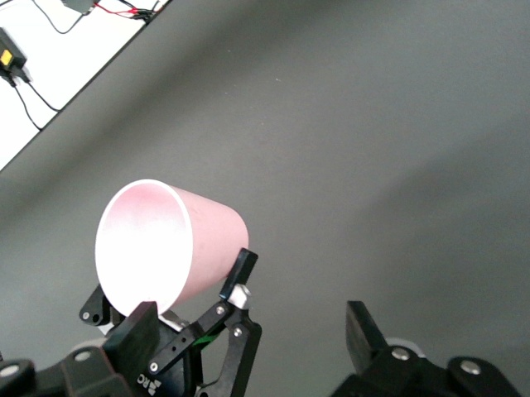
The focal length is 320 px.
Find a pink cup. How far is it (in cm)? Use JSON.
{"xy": [168, 241], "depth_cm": 22.3}
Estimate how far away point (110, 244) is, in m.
0.201
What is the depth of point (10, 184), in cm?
82.3
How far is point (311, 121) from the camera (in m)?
0.563
